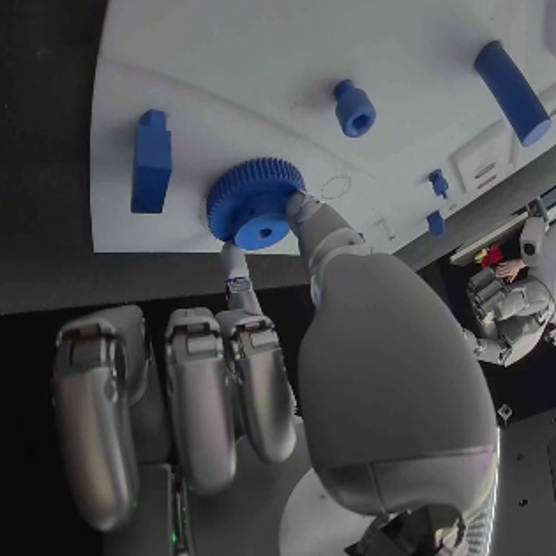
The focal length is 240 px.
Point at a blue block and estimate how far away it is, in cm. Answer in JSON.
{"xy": [154, 161], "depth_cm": 6.3}
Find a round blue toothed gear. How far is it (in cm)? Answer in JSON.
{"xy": [246, 207], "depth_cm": 12.1}
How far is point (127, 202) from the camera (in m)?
0.097
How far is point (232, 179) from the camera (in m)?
0.110
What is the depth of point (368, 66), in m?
0.069
